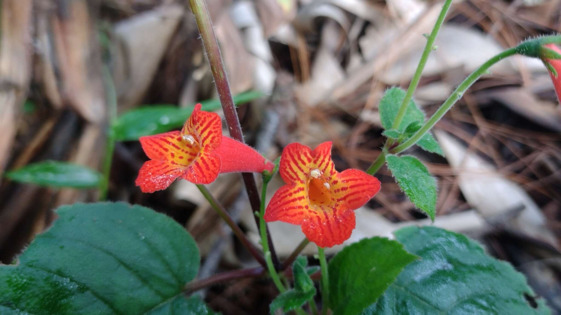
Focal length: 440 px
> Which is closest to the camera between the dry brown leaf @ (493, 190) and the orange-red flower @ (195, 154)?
The orange-red flower.
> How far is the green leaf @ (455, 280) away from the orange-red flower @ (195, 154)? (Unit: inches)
2.9 in.
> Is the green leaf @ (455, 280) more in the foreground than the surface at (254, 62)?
Yep.
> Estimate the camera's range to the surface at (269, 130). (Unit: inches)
8.0 in.
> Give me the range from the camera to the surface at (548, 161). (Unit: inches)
8.0 in.
